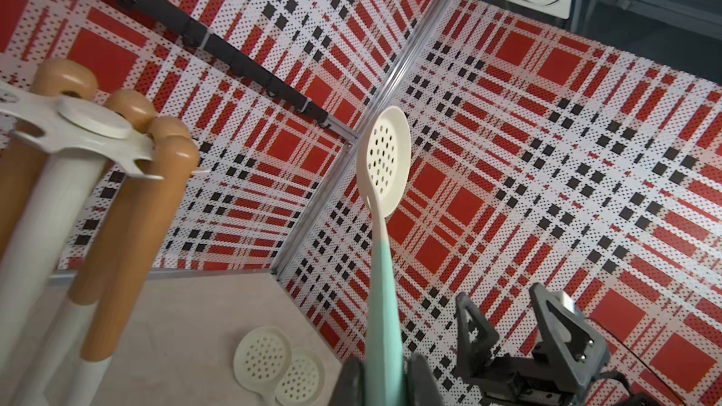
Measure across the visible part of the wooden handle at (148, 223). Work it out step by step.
True size ≈ 12.5 cm
Edge pixels: (94, 361), (182, 137)
Size in the image = sqrt((182 - 94)^2 + (361 - 137)^2) = 241 px
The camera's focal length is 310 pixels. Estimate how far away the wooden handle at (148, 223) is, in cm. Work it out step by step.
Distance = focal length * true size / size in the image = 310 * 12.5 / 241 = 16.1 cm
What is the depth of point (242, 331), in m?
0.654
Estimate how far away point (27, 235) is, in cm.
14.9
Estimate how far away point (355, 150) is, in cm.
90.2
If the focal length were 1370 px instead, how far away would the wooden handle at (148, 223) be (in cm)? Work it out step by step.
Distance = focal length * true size / size in the image = 1370 * 12.5 / 241 = 71.1 cm
